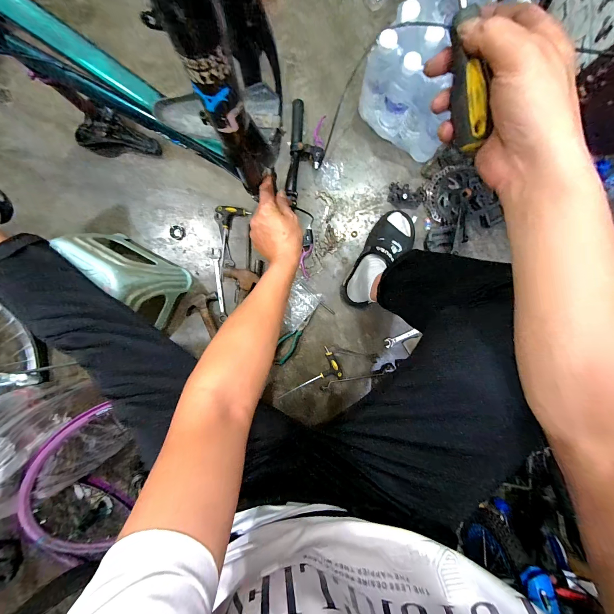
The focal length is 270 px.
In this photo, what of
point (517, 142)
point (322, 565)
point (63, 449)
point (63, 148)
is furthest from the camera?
point (63, 148)

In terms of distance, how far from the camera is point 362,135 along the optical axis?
746 millimetres

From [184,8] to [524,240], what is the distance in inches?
11.09

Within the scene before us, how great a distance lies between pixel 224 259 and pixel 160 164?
1.074 ft

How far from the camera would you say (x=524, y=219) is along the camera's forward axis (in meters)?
0.218

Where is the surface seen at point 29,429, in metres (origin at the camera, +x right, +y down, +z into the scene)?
(-0.578, 0.255, 0.560)

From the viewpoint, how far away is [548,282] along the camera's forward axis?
21.1 centimetres

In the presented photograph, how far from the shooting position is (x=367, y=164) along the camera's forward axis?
2.438 feet

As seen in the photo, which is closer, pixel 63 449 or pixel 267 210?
pixel 267 210

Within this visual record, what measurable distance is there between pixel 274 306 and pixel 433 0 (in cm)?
64.9

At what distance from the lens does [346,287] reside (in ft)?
2.369

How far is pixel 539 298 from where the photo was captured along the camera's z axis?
217mm

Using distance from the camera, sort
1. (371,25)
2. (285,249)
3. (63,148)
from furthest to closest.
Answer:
(63,148) > (371,25) > (285,249)

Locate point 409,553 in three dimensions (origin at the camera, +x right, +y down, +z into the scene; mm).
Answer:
(99, 239, 261)

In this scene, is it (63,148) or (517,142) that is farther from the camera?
(63,148)

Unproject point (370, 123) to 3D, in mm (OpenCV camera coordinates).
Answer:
(171, -493, 724)

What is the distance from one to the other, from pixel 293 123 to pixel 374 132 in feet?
0.738

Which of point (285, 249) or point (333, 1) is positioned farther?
point (333, 1)

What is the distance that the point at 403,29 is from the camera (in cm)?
50.3

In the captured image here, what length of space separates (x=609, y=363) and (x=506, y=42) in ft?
0.795

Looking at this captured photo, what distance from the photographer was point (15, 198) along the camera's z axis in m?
0.791

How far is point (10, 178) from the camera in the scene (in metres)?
0.796

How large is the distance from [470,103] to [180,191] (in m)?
0.770
